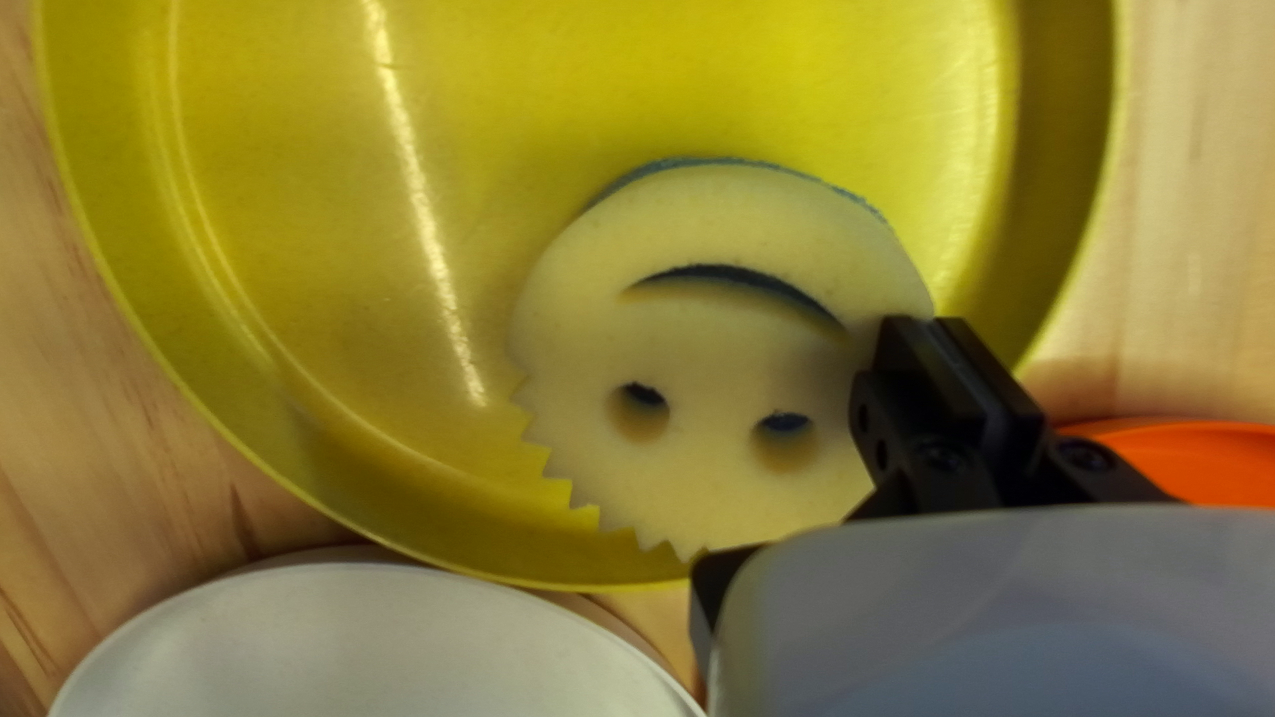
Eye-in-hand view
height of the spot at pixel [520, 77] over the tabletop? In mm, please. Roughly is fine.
0

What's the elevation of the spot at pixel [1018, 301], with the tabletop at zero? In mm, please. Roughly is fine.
17

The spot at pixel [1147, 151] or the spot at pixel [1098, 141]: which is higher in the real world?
spot at pixel [1098, 141]

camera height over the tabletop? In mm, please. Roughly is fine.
200

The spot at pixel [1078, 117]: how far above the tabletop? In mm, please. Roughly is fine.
17

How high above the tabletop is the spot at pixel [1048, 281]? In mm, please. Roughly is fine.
21

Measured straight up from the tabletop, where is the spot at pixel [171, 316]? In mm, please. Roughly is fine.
19

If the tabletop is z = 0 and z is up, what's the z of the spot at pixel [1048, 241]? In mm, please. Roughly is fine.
17

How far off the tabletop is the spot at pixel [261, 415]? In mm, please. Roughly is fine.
17

